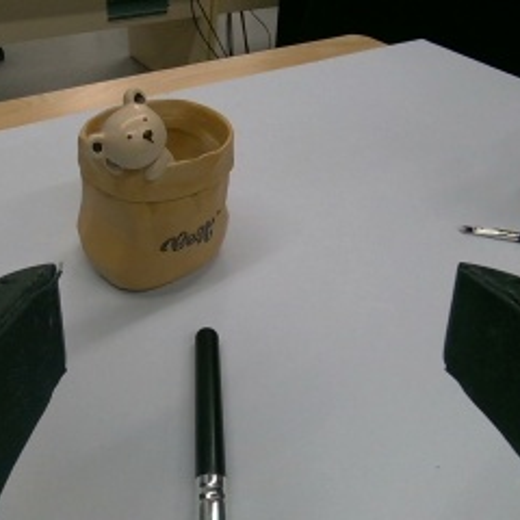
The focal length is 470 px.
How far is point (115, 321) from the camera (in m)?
0.244
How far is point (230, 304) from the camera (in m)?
0.258
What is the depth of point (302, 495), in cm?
18.6
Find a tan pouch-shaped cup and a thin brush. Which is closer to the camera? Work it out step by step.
Tan pouch-shaped cup: at (152, 222), depth ≈ 22.8 cm
Thin brush: at (495, 232), depth ≈ 31.9 cm
Depths: 22.8 < 31.9
Answer: tan pouch-shaped cup
